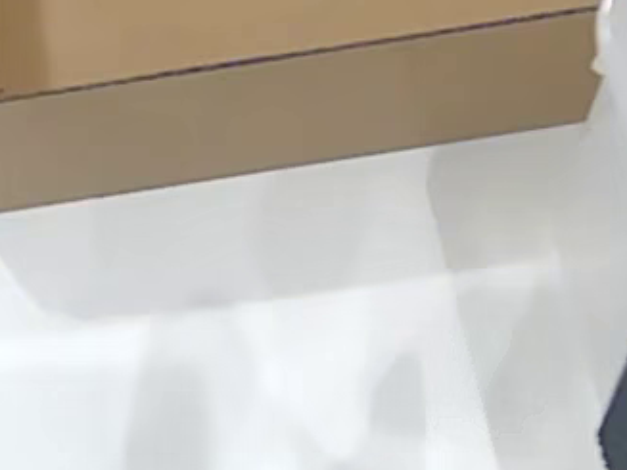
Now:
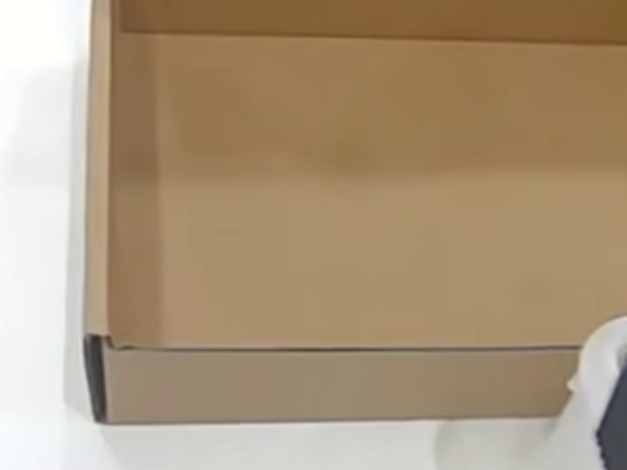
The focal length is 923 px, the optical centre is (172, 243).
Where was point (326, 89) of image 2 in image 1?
out of view
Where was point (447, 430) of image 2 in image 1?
[443, 157]
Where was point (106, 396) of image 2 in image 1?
out of view
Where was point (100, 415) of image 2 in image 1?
out of view
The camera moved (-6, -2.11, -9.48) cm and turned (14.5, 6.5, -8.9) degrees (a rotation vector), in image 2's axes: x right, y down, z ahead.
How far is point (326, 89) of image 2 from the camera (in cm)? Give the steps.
In image 1: out of view, so can't triangulate
Estimated depth ~ 44.0 cm
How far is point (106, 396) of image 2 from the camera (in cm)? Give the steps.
In image 1: out of view, so can't triangulate
Estimated depth ~ 32.1 cm
